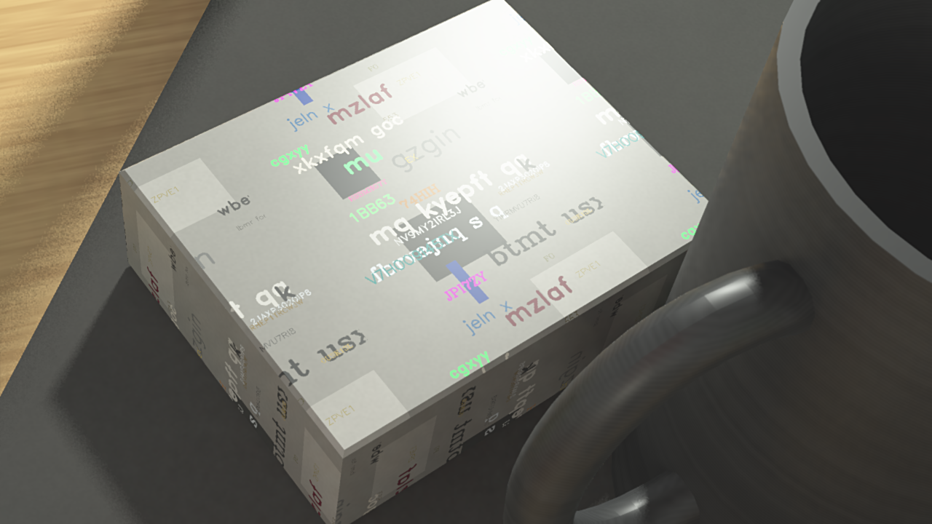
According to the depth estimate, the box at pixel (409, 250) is 25.2cm from the camera.
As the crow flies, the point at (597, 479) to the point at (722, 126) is 9.4cm.
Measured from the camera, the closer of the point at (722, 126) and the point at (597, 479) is the point at (597, 479).
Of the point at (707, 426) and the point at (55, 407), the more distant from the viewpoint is the point at (55, 407).
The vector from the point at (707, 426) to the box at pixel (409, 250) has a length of 6.3cm.
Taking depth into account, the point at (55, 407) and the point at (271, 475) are 4.0cm apart.
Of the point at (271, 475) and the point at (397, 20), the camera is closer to the point at (271, 475).
